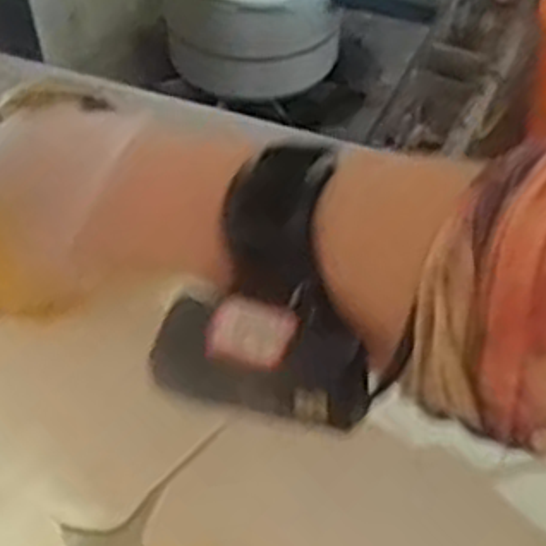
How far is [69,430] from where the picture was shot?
433mm

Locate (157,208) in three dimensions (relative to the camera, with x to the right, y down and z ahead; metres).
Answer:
(-0.043, -0.024, 0.406)

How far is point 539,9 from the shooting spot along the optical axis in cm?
196.6

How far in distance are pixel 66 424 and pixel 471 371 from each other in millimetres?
184

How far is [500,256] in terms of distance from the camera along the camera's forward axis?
311mm

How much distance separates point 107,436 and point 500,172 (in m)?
0.19

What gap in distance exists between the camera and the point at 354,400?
34.9 centimetres

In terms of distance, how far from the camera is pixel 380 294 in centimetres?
35.0

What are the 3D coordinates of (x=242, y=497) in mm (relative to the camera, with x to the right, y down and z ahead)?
(-11, 86, 409)

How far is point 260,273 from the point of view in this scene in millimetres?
361

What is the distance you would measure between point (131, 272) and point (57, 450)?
0.08 metres

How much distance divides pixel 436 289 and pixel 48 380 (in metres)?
0.20

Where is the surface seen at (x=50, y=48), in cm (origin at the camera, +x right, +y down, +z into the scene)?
(-32.0, -32.0, 159.3)

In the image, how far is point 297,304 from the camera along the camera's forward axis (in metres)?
0.35

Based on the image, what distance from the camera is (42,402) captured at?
17.51 inches

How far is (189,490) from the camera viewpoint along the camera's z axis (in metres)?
0.41
